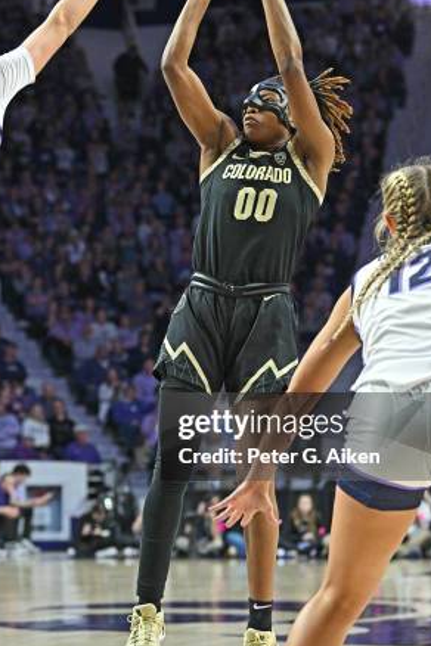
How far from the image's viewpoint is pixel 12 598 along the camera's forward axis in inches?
915

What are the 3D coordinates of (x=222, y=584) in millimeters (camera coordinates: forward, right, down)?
(25588, 60, 2357)

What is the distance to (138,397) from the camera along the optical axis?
125ft

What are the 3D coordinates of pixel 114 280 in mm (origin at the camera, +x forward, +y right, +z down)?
(42811, -1524, -634)

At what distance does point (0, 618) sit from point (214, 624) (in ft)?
5.80

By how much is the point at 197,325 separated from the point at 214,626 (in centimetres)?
750

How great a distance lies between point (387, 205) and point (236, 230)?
2.46 meters

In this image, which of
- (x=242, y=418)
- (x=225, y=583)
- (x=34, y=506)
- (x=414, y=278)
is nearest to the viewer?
(x=414, y=278)

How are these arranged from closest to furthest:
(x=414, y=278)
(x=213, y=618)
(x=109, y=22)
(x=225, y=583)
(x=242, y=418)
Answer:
(x=414, y=278)
(x=242, y=418)
(x=213, y=618)
(x=225, y=583)
(x=109, y=22)

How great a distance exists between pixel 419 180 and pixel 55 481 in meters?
26.9

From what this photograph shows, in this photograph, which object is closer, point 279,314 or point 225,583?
point 279,314

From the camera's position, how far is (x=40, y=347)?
42.3 m

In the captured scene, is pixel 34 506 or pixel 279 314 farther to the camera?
pixel 34 506

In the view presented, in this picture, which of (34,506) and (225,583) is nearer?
(225,583)

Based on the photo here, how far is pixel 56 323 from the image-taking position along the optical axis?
41537 millimetres

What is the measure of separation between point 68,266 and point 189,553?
9.63 meters

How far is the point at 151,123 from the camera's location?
49120 mm

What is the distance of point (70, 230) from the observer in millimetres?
43923

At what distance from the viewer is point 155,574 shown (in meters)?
11.4

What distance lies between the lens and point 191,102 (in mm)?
11817

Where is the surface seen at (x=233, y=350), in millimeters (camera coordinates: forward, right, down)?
(11655, 76, 112)

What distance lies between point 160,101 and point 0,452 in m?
14.7

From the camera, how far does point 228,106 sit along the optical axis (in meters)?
48.8
